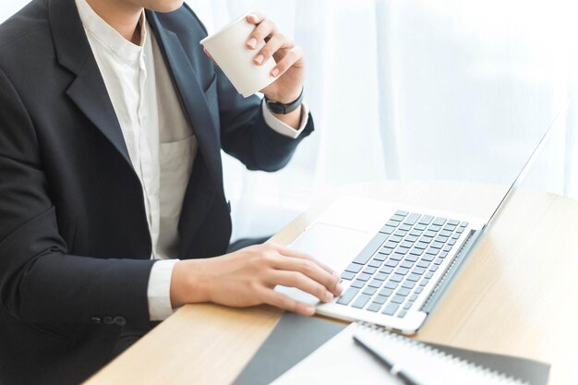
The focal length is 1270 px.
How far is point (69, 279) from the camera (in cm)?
158.8
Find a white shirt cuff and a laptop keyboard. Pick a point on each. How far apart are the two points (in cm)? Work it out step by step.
White shirt cuff: pixel (161, 290), depth: about 156.2 cm
Laptop keyboard: pixel (399, 262), depth: about 161.1 cm
Offset in the image plane: about 29.8 cm
Depth offset = 161.1 - 156.2 = 4.9 cm
Total distance = sqrt(offset in the image plane^2 + depth offset^2) = sqrt(29.8^2 + 4.9^2) = 30.2 cm
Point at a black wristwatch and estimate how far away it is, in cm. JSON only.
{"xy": [283, 107], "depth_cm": 197.8}
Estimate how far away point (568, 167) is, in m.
2.32
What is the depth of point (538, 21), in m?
2.29
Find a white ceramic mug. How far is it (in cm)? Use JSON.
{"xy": [239, 57], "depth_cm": 173.7}
